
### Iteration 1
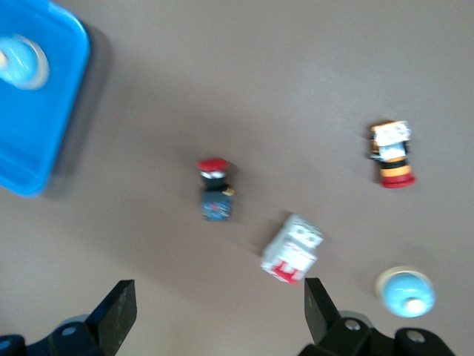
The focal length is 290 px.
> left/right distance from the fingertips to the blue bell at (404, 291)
22.4 cm to the right

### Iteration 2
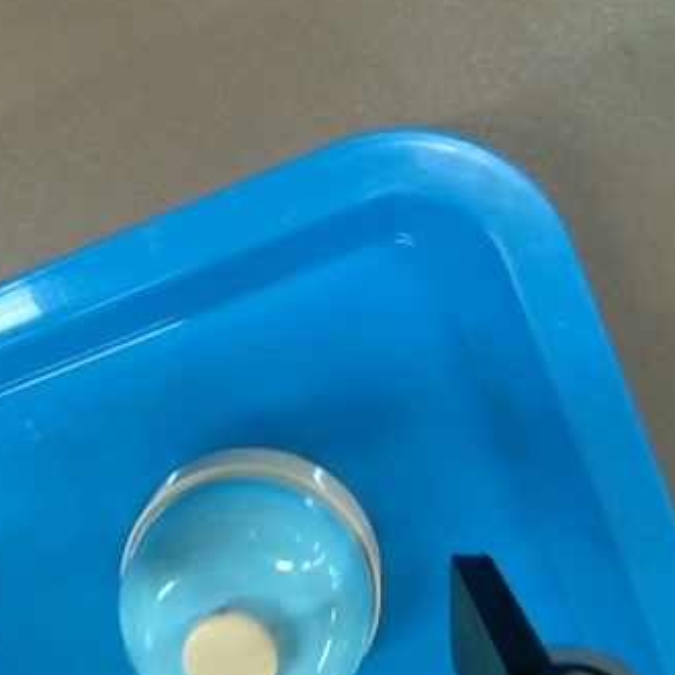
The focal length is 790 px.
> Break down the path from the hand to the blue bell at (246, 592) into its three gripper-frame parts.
0.6 cm to the right; 0.5 cm down; 0.0 cm forward
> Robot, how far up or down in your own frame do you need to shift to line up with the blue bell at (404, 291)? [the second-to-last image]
10.5 cm down
